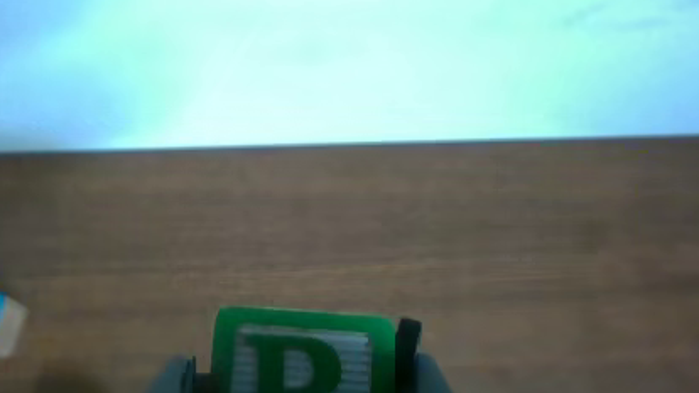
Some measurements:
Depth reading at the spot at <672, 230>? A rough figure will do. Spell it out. three hundred eighty-nine millimetres
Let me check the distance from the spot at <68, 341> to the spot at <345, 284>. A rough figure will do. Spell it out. one hundred seventy millimetres
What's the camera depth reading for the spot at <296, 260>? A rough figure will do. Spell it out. three hundred forty-five millimetres
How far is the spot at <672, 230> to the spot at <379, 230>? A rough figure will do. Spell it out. one hundred ninety-two millimetres
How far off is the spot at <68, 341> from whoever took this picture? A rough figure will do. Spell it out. three hundred five millimetres
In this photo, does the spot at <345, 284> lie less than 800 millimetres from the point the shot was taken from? yes
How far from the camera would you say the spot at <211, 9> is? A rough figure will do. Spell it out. two hundred fifty-three millimetres
